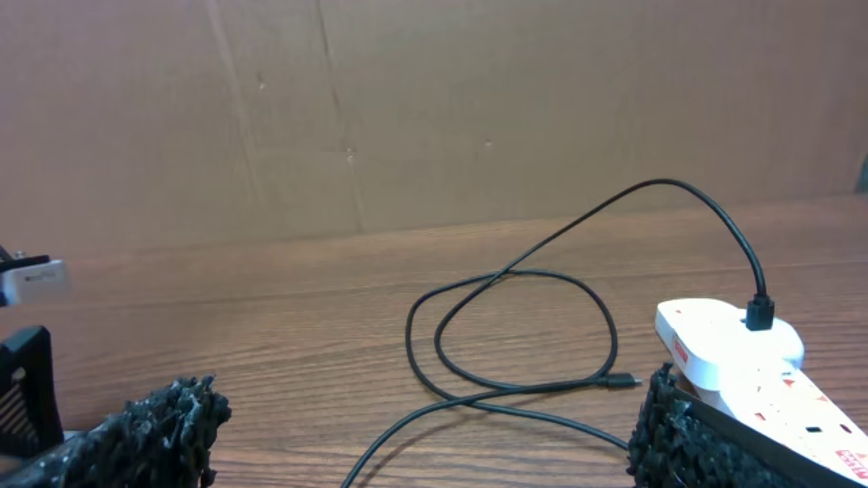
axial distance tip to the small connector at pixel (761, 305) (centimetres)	16.2
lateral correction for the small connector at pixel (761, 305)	right
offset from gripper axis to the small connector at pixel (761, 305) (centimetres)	20.7 right, then 7.9 down
